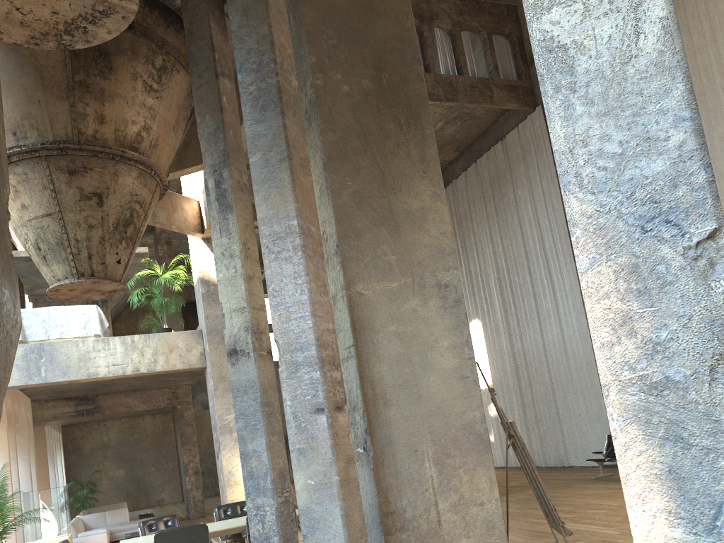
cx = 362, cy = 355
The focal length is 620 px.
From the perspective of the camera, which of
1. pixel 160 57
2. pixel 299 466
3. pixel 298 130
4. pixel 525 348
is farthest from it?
pixel 525 348

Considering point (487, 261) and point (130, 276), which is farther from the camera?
point (487, 261)

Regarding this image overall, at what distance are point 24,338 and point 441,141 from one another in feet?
39.0

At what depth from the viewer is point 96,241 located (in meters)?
6.57

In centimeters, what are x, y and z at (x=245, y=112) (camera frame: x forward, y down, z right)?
(433, -169, -81)

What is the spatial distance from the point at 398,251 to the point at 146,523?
19.9 feet

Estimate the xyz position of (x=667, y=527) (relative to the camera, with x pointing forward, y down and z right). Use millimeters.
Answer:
(1397, 387, 686)

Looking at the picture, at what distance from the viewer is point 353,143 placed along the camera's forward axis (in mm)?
5250

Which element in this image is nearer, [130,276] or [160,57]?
[160,57]

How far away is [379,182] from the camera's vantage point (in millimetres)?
5275

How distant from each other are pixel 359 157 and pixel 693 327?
424 centimetres

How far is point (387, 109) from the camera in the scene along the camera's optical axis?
17.8 feet

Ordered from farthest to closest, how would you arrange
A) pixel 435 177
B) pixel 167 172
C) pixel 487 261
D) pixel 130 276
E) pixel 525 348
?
1. pixel 487 261
2. pixel 525 348
3. pixel 130 276
4. pixel 167 172
5. pixel 435 177

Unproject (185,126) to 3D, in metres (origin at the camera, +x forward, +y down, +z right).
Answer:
(7.48, -2.76, -2.12)

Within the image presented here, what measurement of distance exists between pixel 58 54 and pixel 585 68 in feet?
19.8

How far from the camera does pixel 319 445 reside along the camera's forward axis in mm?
3958

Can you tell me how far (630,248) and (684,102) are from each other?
351 millimetres

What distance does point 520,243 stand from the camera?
635 inches

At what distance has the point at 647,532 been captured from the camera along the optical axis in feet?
4.63

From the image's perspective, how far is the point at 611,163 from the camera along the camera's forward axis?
4.87 ft

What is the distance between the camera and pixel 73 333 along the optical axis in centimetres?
1153

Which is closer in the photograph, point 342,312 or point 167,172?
point 342,312

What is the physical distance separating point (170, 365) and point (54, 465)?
12396 millimetres
